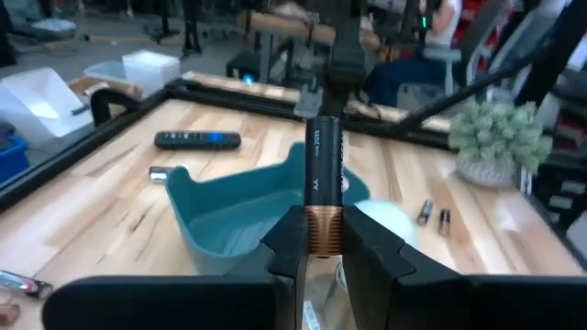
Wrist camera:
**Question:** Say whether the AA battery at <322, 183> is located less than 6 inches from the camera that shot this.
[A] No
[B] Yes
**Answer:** B

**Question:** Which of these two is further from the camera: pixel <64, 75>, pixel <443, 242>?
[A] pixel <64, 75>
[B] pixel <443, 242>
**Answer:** A

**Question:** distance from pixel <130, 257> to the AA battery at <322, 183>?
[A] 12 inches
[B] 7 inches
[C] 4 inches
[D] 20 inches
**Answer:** A

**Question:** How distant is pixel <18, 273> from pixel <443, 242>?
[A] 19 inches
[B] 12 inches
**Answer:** A

